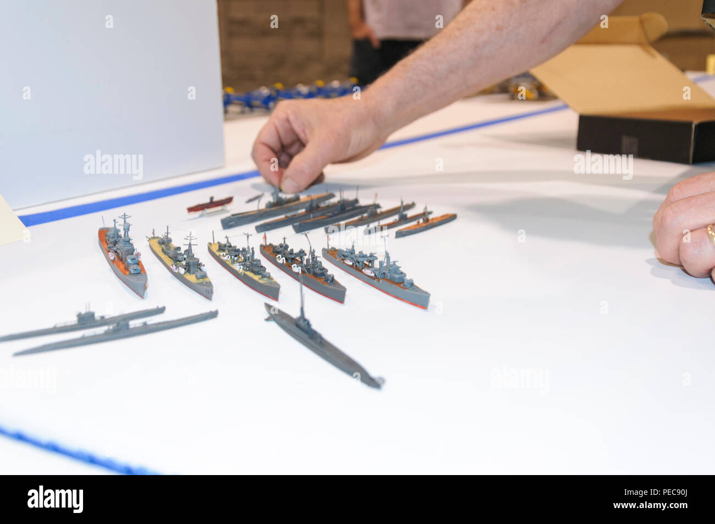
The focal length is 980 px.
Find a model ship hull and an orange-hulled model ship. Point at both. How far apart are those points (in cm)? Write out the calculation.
Model ship hull: at (120, 334), depth ≈ 62.3 cm
Orange-hulled model ship: at (124, 257), depth ≈ 71.4 cm
Offset in the image plane ≈ 5.3 cm
Depth offset = 71.4 - 62.3 = 9.1 cm
Distance = √(offset in the image plane² + depth offset²) = √(5.3² + 9.1²) = 10.5 cm
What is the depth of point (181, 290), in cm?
68.7
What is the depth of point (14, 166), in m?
0.862
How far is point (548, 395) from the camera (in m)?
0.578
